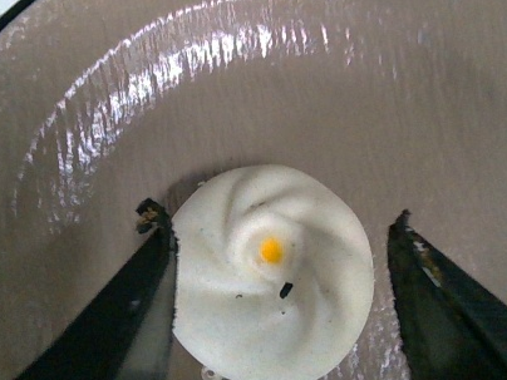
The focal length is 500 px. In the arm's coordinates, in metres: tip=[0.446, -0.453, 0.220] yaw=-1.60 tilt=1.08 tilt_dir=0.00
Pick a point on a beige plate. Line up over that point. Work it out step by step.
Beige plate: at (359, 53)
Where the gripper would land: (271, 278)
Error right in the picture ~ 0.033 m
Error up in the picture ~ 0.077 m
Picture right, in the arm's axes = (cos(yaw), sin(yaw)) = (cos(-1.60), sin(-1.60)) = (-0.029, -1.000)
Picture up, in the arm's axes = (-sin(yaw), cos(yaw)) = (1.000, -0.029)
Move = error right * picture right + error up * picture up = 0.033 * (-0.029, -1.000) + 0.077 * (1.000, -0.029) = (0.076, -0.035) m
New position = tip + move = (0.446, -0.453) + (0.076, -0.035) = (0.522, -0.488) m
Distance to move = sqrt(0.076**2 + (-0.035)**2) = 0.084 m
Lined up to begin with (within 0.02 m)? 0.084 >= 0.02, so no
